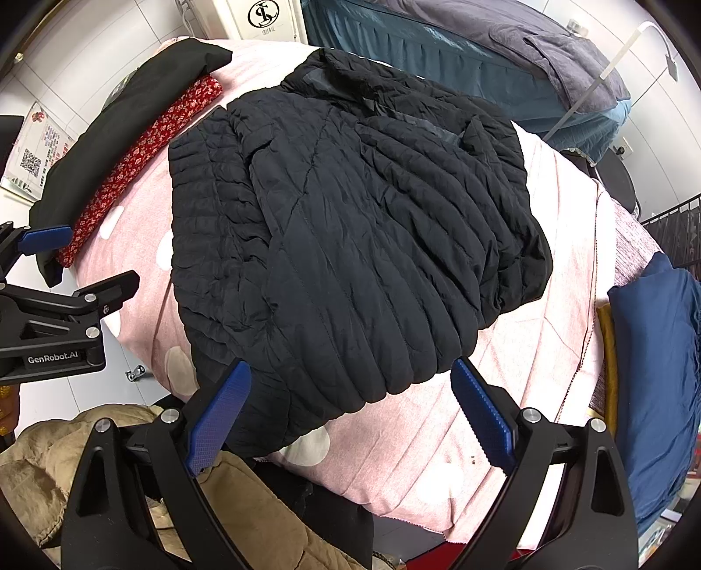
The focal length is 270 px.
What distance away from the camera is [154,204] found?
352 mm

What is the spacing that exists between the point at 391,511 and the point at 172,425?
0.364m

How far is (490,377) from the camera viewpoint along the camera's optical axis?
310 mm

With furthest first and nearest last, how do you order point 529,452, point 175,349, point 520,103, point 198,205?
point 520,103, point 175,349, point 198,205, point 529,452

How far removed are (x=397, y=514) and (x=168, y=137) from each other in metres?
0.737

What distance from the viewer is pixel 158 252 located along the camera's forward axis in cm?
34.6

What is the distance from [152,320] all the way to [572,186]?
0.764m

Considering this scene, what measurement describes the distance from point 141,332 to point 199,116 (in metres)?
0.409

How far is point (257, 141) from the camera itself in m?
0.232

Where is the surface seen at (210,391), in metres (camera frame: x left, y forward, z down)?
(0.049, 0.081, 0.036)

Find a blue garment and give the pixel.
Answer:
(657, 373)

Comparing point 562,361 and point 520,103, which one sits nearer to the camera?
point 562,361

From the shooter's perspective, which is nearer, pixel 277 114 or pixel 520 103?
pixel 277 114

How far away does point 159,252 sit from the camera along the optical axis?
1.134 feet

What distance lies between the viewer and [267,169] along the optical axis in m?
0.214

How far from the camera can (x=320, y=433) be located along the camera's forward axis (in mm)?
300

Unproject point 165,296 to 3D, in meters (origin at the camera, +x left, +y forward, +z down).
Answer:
(0.272, 0.335, 0.012)

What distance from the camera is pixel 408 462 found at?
291 millimetres

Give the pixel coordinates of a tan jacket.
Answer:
(235,504)
